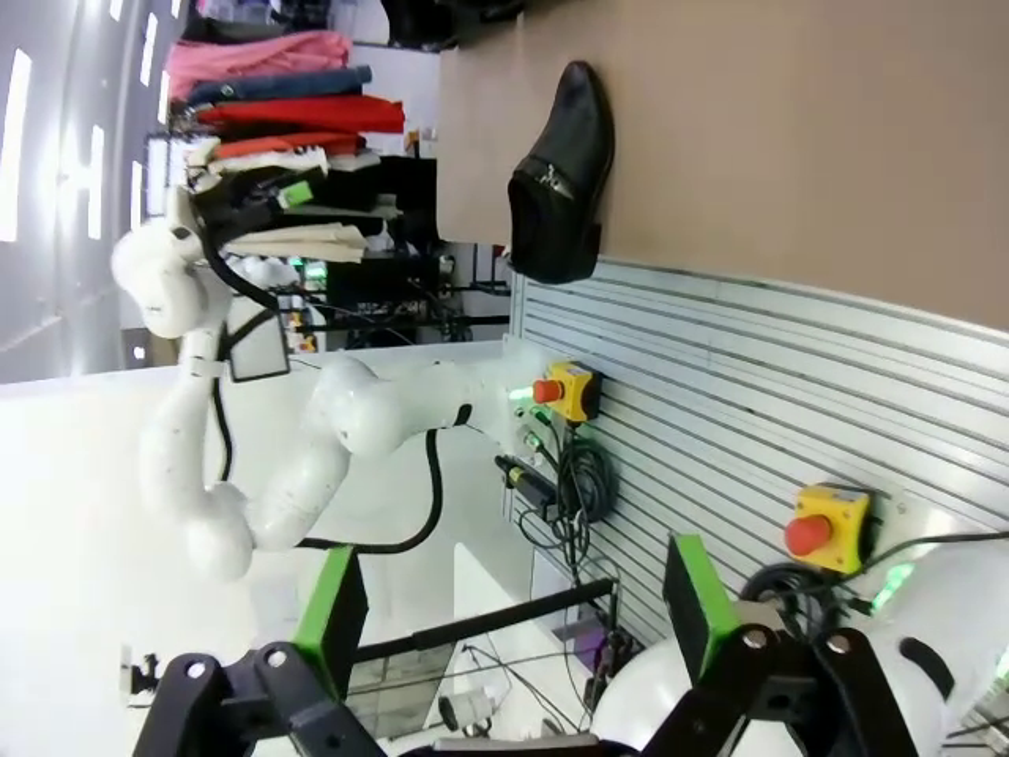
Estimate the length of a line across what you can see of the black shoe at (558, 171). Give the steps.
True size ≈ 9.9 cm
Edge pixels: (519, 165), (605, 179)
Size in the image = sqrt((605 - 519)^2 + (179 - 165)^2) = 87 px
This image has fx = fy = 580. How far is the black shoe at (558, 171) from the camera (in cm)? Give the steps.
Depth = focal length * true size / size in the image = 580 * 9.9 / 87 = 66.0 cm
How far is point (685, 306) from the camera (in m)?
0.737
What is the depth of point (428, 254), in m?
3.373
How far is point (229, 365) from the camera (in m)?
1.080
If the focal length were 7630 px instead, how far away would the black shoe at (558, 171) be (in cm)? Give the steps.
Depth = focal length * true size / size in the image = 7630 * 9.9 / 87 = 868.2 cm
